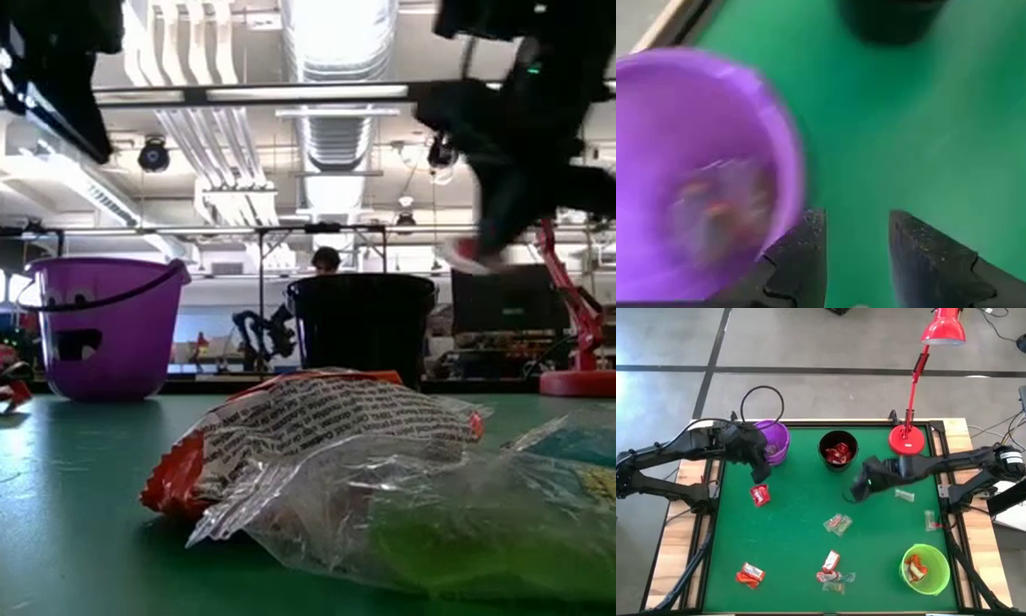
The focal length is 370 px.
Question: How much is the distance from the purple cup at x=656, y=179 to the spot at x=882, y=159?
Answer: 19.6 cm

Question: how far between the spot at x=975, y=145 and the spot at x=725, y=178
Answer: 22.2 cm

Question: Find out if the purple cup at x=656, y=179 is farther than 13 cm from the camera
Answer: Yes

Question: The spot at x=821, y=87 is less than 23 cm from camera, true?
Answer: No

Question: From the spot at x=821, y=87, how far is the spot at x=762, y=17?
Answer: 10.2 cm

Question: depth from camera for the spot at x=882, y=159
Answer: 33.5 cm

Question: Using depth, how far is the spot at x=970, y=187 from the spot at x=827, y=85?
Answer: 16.0 cm

